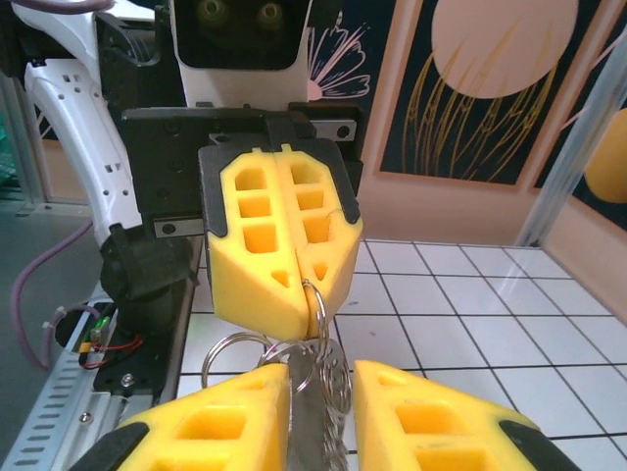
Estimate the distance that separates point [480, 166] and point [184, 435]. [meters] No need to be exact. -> Roughly 0.83 meters.
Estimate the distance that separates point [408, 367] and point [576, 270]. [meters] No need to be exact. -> Roughly 0.52 meters.
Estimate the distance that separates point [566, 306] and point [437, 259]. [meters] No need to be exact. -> Roughly 0.23 meters.
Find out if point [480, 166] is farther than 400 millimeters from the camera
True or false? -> true
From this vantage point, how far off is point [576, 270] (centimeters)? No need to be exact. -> Approximately 78 centimeters.
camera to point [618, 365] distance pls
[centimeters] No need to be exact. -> Depth: 56 centimeters.
